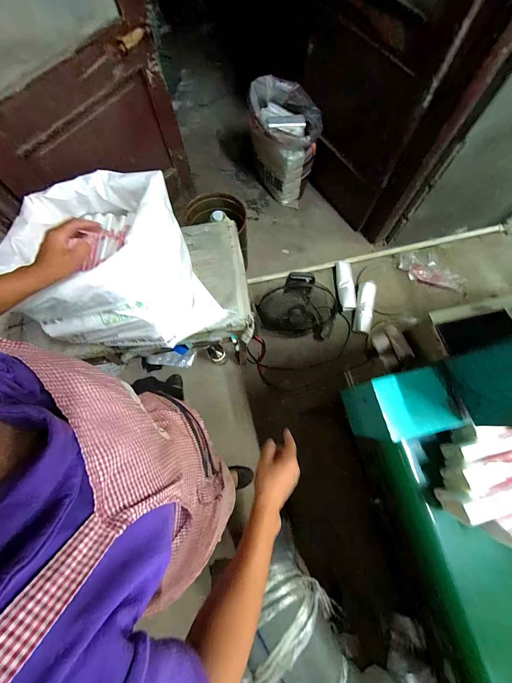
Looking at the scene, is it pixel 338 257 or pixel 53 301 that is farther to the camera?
pixel 338 257

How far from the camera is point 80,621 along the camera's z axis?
0.492ft

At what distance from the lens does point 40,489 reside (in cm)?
16.2

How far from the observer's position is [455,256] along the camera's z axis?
57.29 inches

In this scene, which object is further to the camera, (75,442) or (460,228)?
(460,228)

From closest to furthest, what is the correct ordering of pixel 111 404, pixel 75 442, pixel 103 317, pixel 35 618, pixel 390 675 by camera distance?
pixel 35 618 < pixel 75 442 < pixel 111 404 < pixel 103 317 < pixel 390 675

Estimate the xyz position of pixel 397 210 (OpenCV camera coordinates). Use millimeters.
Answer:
(681, -634, 1271)

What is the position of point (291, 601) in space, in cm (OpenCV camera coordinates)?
(8.6, 64.3, 64.9)

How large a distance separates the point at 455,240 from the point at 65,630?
1.907 metres

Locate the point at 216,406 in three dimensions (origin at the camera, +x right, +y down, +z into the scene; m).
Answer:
(-0.192, 0.308, 1.243)

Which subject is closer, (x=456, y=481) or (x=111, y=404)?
(x=111, y=404)

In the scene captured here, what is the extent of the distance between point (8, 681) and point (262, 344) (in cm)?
120.1

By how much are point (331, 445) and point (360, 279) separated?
0.870 m

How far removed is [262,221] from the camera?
1.527m

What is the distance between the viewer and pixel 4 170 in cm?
80.2

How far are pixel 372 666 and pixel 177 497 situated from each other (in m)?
1.293

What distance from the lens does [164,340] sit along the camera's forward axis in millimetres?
713

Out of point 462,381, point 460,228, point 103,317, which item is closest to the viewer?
point 462,381

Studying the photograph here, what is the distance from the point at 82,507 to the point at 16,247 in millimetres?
633

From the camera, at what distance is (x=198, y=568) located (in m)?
0.421

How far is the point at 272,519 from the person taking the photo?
37.0cm

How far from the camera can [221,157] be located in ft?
5.576

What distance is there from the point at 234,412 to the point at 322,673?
79.9 cm
